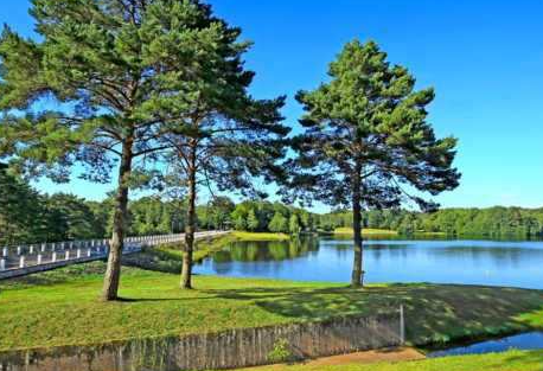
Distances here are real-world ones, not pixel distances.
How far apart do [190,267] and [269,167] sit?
580 centimetres

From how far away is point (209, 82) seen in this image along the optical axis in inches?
576

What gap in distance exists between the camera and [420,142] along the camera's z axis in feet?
68.4

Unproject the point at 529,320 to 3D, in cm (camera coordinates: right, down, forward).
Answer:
(1154, 604, 1982)

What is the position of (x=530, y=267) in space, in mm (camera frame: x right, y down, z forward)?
(26397, 8328, 44973)

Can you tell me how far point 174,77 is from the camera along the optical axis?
13760 mm

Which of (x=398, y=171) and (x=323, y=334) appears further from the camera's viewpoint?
(x=398, y=171)

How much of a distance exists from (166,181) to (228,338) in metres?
6.35

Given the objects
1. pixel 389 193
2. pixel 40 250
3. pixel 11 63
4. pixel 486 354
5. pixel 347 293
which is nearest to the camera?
pixel 486 354

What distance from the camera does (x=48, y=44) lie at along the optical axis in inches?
579

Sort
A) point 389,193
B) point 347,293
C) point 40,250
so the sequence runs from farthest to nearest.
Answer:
1. point 40,250
2. point 389,193
3. point 347,293

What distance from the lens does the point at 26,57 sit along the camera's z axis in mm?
14394

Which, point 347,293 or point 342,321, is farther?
point 347,293

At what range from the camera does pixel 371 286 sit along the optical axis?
78.7 feet

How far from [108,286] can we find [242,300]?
4.77m

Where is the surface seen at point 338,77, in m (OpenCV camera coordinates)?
(3.51, -5.65, 23.18)

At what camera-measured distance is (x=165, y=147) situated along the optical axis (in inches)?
670

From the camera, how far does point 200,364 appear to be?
12726 mm

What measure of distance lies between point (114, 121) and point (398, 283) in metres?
18.6

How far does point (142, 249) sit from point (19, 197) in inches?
451

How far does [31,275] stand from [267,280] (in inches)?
501

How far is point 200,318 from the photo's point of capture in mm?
14599

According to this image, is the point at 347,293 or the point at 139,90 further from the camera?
the point at 347,293
